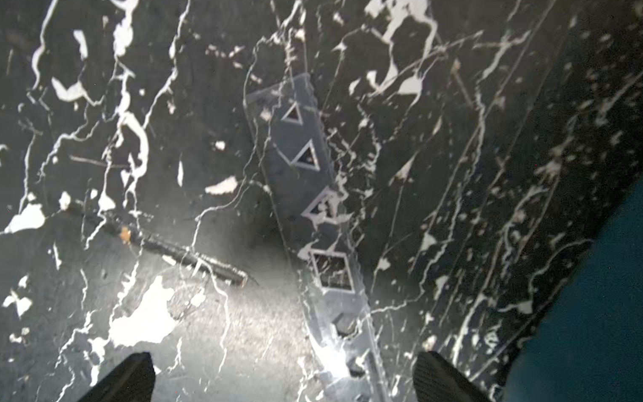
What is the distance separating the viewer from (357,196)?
133mm

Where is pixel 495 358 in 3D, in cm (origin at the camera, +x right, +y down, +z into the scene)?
(8.1, 7.0, 14.6)

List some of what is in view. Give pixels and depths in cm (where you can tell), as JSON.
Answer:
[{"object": "black marble tabletop", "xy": [1, 144], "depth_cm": 11.7}, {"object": "clear ruler", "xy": [299, 180]}]

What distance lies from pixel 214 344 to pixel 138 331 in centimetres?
4.0

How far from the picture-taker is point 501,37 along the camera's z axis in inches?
5.13

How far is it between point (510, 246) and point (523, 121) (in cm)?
5.1

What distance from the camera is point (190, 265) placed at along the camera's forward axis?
0.429 feet

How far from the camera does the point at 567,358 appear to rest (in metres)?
0.117

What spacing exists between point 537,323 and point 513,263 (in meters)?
0.029

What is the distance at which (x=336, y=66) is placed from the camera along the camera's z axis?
12.6 cm

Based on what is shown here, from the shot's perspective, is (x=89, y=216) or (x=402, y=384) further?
(x=402, y=384)

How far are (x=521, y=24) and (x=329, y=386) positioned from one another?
174mm

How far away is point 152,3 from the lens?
117mm

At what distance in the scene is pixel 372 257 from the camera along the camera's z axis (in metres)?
0.137

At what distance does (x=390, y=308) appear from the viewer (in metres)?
0.140

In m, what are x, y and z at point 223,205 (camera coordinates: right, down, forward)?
(-0.047, 0.002, 0.129)
